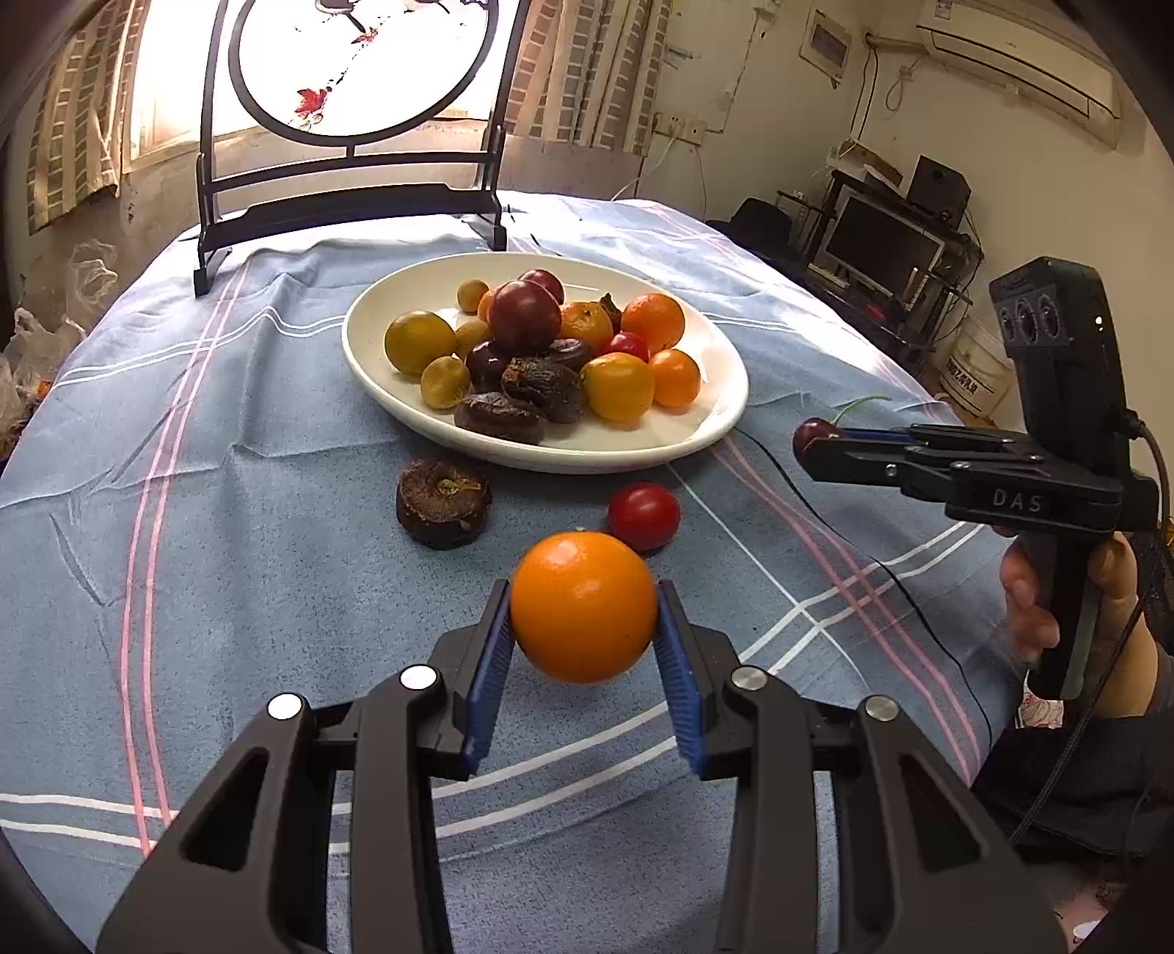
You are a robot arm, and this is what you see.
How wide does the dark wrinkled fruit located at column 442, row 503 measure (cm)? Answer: 3.9 cm
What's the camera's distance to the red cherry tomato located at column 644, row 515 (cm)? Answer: 18.6 cm
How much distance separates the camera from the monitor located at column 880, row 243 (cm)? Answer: 115.6 cm
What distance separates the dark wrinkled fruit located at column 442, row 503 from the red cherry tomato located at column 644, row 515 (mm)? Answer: 83 mm
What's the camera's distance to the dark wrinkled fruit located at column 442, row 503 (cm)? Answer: 17.4 cm
